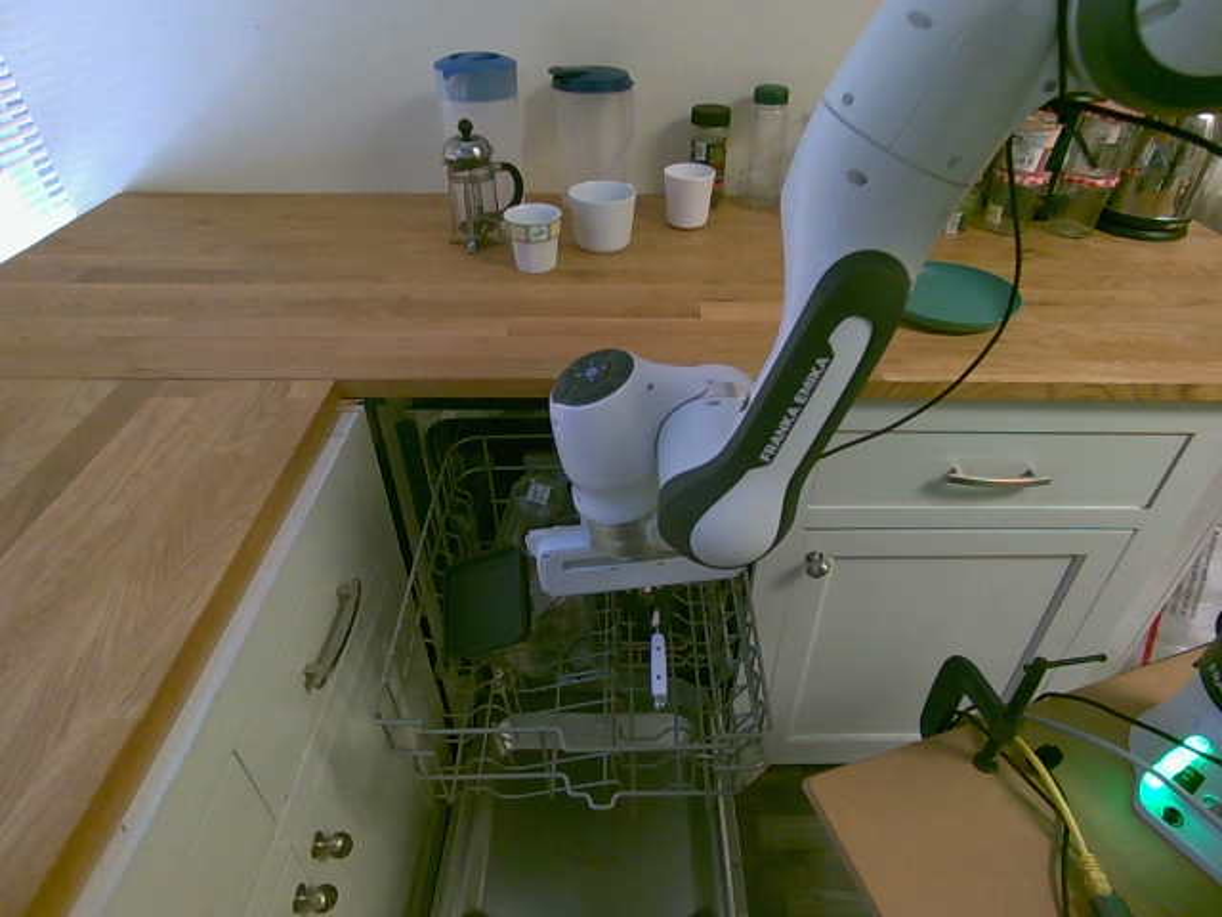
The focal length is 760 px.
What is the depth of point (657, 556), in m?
0.715
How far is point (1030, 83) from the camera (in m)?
0.425
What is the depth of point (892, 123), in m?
0.434
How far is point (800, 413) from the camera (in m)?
0.495
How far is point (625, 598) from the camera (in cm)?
76.6
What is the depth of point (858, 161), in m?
0.451
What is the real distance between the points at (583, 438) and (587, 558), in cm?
17.2
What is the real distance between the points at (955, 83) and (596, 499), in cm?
38.2
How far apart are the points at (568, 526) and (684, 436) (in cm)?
18.2
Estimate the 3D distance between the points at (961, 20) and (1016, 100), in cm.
5.8
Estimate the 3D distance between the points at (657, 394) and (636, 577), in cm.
21.7
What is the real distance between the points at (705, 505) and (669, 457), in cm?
6.2
